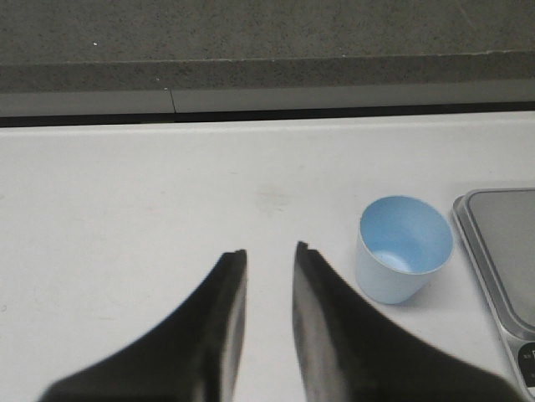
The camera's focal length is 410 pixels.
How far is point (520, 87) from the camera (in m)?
0.53
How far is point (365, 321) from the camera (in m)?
0.08
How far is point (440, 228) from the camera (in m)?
0.35
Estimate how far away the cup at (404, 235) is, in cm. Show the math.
Real size ≈ 9.0 cm
Edge pixels: (403, 300), (406, 197)
Size in the image = √((406 - 403)² + (300 - 197)²) = 103 px
Distance = focal length · real size / size in the image = 410 · 9.0 / 103 = 35.8 cm
